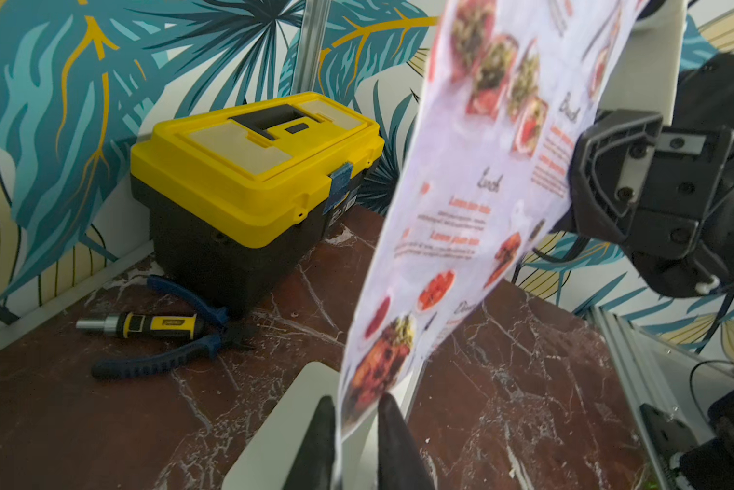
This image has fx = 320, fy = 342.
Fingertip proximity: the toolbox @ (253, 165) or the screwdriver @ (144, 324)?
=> the toolbox
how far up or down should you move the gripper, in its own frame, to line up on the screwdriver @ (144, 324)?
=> 6.0 inches down
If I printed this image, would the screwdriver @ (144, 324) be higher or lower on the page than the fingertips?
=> higher
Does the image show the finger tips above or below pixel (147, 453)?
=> above
